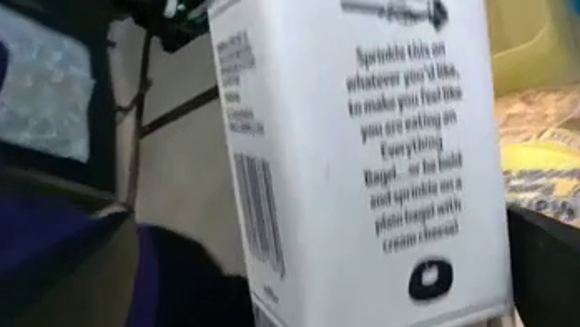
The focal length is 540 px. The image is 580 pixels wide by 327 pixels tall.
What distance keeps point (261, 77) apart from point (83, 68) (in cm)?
284.0

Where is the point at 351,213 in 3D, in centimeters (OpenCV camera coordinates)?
(1.0, 0.8, 8.6)

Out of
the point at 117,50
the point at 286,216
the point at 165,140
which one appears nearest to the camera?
the point at 286,216

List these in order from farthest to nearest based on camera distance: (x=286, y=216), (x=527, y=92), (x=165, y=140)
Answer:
(x=165, y=140) > (x=527, y=92) > (x=286, y=216)

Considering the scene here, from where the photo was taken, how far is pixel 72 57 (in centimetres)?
268.3

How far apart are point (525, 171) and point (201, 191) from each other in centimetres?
179.3

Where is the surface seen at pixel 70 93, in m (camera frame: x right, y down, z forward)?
(-1.033, -0.330, 2.514)

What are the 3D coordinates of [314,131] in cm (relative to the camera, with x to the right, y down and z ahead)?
(0.4, -0.5, 8.2)

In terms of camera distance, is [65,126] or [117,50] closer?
[65,126]

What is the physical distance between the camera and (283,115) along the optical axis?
0.08 m

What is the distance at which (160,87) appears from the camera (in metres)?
2.56

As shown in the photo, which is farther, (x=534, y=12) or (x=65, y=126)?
(x=65, y=126)

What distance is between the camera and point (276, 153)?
0.09 metres

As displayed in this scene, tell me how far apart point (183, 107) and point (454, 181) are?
233.5 cm

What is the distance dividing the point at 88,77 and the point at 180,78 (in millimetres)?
562

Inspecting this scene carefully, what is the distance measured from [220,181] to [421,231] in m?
1.95

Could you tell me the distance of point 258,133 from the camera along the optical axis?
0.294ft

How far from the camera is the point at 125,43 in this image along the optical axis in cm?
295.9

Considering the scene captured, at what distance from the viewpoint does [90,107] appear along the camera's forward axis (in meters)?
2.58

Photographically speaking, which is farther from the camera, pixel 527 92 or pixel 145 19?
pixel 145 19

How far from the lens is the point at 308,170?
0.08 m

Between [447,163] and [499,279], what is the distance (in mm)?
24

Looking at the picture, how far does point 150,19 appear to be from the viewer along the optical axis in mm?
738
